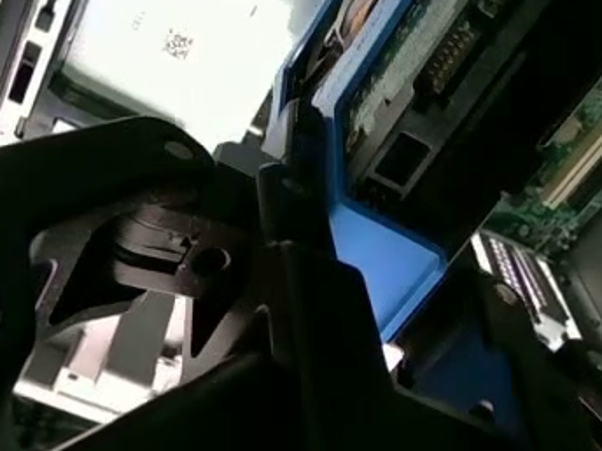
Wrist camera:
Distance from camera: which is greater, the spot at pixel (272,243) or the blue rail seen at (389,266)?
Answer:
The blue rail seen at (389,266) is deeper.
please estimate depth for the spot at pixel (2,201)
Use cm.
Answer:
The depth is 8.4 cm.
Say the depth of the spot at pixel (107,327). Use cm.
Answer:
54.2 cm.
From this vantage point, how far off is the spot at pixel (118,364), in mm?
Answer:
It's about 387 mm away.
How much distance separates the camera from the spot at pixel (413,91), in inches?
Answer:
Approximately 4.8 in.
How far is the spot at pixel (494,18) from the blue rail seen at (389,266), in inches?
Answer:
Close to 1.9 in.
